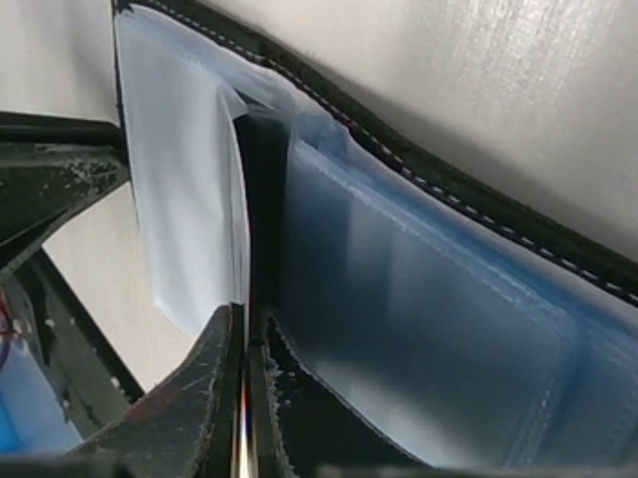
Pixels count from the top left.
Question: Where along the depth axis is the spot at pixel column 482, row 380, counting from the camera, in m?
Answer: About 0.112m.

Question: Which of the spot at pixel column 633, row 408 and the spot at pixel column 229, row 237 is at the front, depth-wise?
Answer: The spot at pixel column 633, row 408.

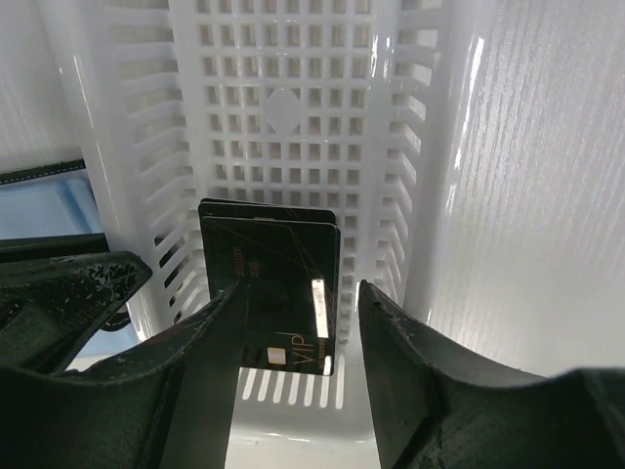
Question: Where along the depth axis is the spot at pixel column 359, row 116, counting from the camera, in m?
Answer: About 0.136m.

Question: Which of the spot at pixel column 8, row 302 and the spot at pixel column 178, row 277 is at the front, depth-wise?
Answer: The spot at pixel column 8, row 302.

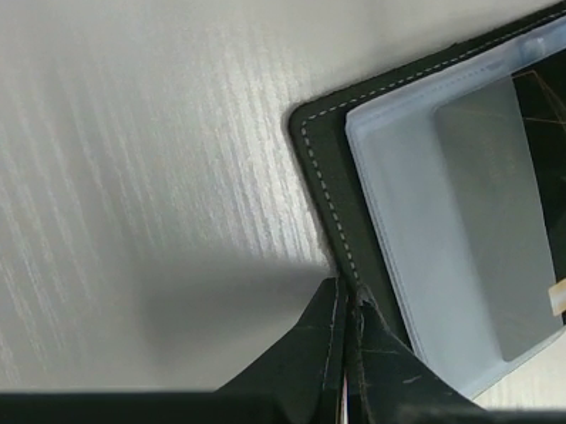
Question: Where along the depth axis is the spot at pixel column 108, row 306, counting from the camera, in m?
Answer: About 0.127m.

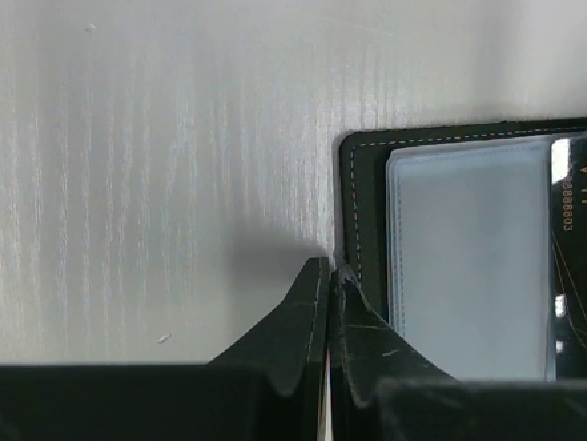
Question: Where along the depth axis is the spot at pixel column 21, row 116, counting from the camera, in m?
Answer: About 0.123m.

